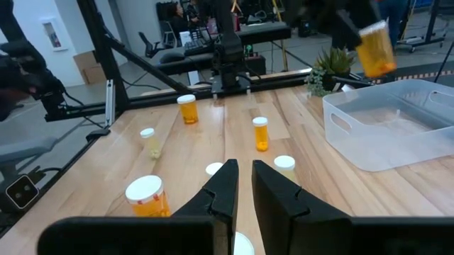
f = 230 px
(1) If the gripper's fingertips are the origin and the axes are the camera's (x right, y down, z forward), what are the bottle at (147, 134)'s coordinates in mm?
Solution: (-161, -8, 325)
